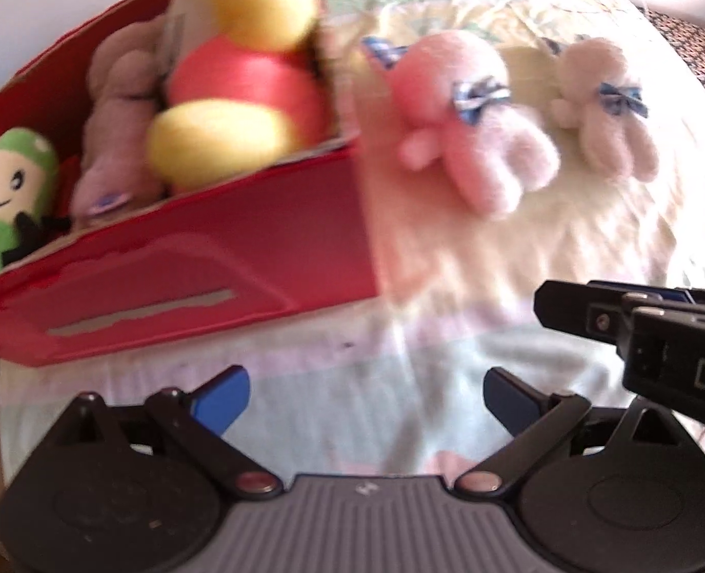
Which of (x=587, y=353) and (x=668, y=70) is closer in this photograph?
(x=587, y=353)

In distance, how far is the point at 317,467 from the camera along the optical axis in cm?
17.7

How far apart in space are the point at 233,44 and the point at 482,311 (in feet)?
0.56

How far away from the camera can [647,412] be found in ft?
0.23

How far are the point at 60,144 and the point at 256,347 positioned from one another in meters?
0.24

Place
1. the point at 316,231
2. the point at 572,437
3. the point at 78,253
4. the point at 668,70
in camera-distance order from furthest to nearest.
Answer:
the point at 668,70, the point at 316,231, the point at 78,253, the point at 572,437

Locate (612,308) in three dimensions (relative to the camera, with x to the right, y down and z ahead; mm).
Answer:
(86, 8, 106)

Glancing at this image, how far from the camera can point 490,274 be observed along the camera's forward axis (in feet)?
0.65

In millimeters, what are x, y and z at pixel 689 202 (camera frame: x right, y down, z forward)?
(244, -61, 193)

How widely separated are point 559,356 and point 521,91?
19.2 cm

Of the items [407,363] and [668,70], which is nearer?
[407,363]

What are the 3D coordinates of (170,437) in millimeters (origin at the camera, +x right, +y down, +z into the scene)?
(-41, 34, 74)

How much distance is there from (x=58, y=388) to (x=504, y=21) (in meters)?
0.47

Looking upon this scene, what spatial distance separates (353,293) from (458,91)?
12.9cm

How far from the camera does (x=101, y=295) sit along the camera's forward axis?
0.13m

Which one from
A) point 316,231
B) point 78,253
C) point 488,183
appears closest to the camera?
point 78,253

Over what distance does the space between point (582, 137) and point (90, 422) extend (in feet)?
0.99

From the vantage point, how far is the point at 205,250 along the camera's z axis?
0.396ft

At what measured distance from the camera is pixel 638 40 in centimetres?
25.2

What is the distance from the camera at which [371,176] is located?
0.23m

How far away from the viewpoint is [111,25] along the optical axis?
167mm

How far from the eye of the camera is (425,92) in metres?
0.20
